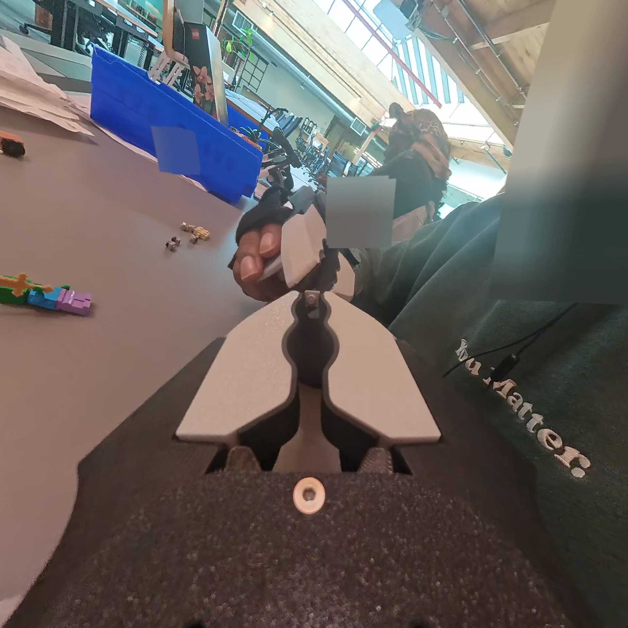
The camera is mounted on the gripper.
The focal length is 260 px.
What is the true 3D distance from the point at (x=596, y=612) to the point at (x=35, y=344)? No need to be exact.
32 cm.

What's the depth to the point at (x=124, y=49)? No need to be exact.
341 cm.

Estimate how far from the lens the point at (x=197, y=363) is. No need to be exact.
8 cm.

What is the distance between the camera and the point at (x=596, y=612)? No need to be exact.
12 cm.

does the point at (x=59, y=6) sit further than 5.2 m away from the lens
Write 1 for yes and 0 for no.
0

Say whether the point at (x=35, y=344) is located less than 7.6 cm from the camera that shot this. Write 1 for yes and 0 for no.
0

